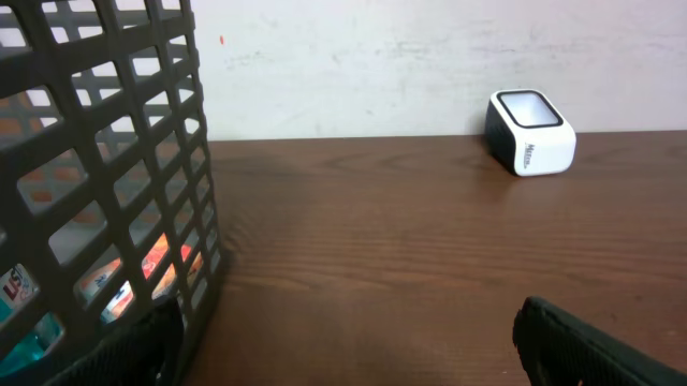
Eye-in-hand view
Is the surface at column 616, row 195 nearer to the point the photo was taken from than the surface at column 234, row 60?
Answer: yes
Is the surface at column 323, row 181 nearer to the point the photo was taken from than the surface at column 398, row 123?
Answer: yes
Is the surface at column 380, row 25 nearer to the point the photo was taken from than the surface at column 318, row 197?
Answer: no
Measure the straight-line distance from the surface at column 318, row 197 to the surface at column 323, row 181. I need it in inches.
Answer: around 1.6 inches
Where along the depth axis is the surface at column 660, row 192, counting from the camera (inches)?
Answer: around 17.2 inches
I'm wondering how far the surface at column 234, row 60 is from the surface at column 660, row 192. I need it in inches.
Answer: around 24.6 inches
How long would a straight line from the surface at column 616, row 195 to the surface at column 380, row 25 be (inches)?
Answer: around 15.6 inches
